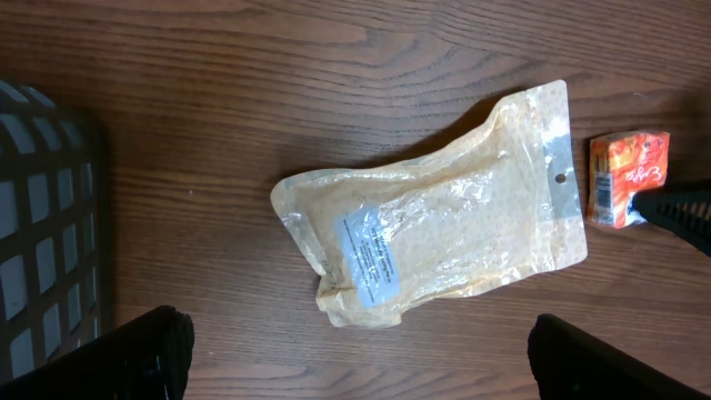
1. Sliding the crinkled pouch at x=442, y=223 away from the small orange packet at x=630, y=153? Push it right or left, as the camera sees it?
Left.
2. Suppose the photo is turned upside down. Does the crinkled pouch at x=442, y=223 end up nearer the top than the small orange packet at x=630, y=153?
Yes.
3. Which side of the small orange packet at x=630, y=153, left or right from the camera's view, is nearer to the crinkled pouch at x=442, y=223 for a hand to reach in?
Left.
